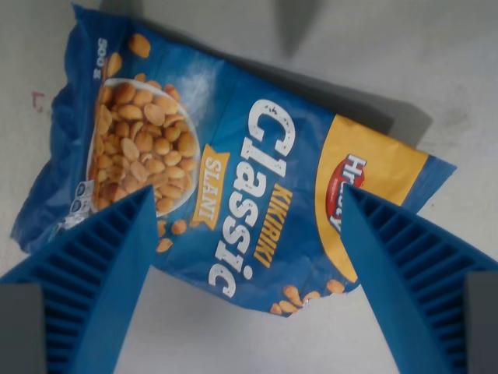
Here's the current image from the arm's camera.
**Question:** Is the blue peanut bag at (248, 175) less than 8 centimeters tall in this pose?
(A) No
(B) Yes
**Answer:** B

